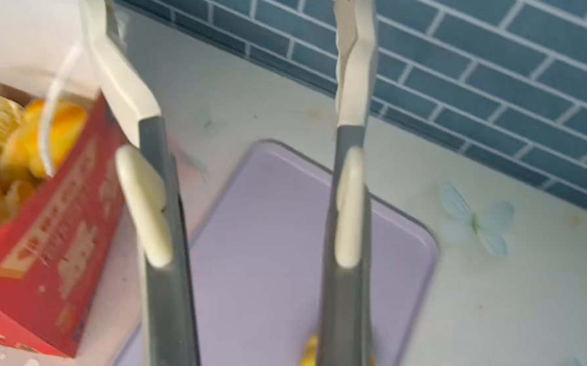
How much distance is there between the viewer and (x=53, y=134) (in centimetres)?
36.1

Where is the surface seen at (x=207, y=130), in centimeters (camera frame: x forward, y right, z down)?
(59.2, -11.6, -6.4)

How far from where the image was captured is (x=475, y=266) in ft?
1.926

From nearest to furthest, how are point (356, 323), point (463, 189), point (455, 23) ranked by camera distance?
point (356, 323) < point (455, 23) < point (463, 189)

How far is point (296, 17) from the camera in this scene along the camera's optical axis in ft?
1.947

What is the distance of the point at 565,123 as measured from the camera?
0.588 m

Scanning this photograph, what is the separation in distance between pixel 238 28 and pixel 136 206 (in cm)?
59.4

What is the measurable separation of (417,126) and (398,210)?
0.456ft

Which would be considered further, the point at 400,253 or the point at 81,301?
the point at 400,253

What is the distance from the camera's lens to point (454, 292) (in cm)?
56.5

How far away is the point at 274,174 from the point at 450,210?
238mm

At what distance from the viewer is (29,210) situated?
243 millimetres

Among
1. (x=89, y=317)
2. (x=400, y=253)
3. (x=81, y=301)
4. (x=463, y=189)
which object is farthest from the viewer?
(x=463, y=189)

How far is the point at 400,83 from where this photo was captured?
2.042 feet

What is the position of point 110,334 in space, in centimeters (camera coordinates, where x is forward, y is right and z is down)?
(45.8, -19.8, 15.5)

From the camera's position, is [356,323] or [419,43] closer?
[356,323]

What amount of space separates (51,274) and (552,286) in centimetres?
58.3

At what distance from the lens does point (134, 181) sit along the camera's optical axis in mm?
86

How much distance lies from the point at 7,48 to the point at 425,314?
50.5 cm

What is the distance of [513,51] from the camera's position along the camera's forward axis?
21.02 inches

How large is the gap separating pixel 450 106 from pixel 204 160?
333 mm

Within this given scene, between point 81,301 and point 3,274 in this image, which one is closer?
point 3,274

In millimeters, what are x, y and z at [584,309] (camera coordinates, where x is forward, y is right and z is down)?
(592, 363, 150)
